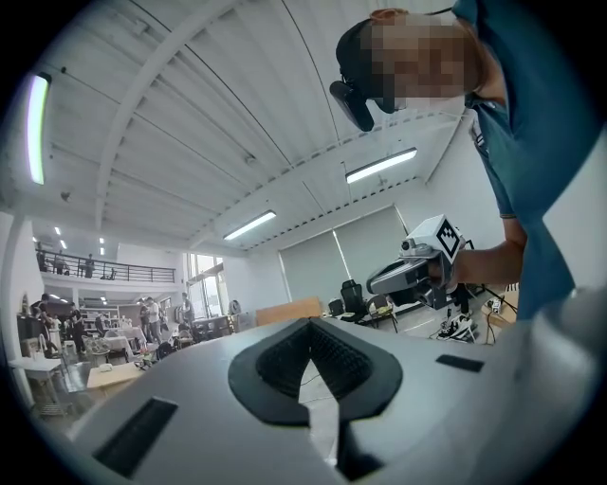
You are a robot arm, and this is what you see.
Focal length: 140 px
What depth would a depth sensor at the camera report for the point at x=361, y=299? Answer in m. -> 2.94 metres
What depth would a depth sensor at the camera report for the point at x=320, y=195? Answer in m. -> 2.84 metres
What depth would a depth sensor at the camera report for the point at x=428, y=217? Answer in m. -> 2.86 metres
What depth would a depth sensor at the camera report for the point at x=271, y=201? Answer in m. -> 2.55 metres
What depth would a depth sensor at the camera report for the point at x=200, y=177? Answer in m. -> 1.52 metres
